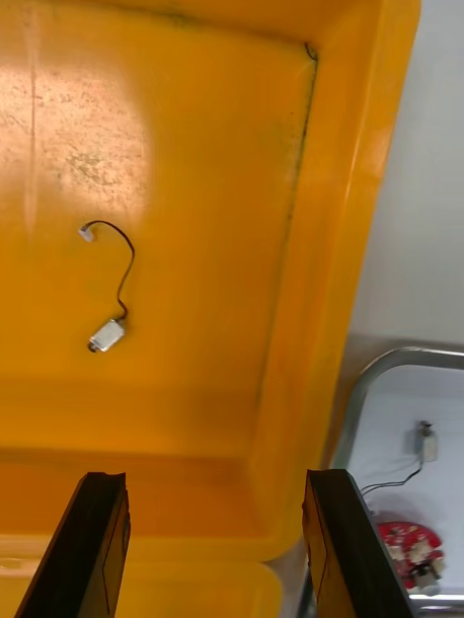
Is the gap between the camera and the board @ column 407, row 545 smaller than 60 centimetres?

Yes.

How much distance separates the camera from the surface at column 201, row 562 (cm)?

23 centimetres.

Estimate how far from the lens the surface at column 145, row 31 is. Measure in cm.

21 centimetres.

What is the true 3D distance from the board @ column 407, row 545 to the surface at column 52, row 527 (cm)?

26 centimetres.

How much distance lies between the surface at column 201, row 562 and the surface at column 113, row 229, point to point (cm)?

20 centimetres.

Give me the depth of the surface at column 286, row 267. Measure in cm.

25 centimetres.

